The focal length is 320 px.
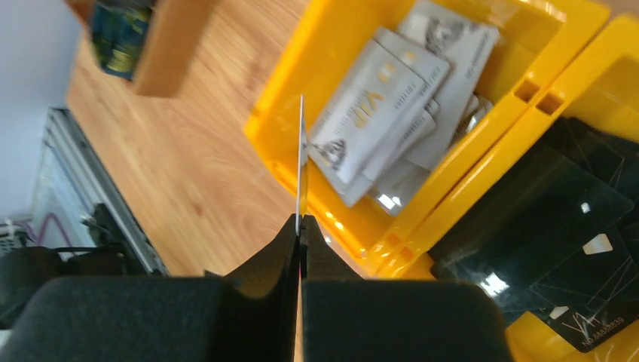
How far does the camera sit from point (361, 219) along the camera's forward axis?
22.8 centimetres

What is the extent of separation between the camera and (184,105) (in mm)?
363

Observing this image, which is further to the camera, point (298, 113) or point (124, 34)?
point (124, 34)

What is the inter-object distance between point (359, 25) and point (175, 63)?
0.745 feet

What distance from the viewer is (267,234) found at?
1.043 feet

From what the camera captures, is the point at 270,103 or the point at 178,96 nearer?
the point at 270,103

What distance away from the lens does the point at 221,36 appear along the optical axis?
31.9 centimetres

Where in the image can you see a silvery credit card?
[301, 154]

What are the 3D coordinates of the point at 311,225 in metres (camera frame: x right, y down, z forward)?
(-0.002, 0.018, 0.127)

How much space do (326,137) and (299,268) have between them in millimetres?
158

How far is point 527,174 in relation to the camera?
181 mm

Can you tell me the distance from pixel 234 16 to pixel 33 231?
0.690 meters

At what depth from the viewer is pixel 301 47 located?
7.09 inches

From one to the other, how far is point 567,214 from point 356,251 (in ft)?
0.389

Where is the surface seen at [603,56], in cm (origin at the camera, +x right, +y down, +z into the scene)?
(10.1, -4.3, 11.3)

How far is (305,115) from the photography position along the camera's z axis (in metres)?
0.230

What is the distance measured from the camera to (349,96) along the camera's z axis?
0.739 feet

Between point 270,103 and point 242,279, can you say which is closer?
point 242,279
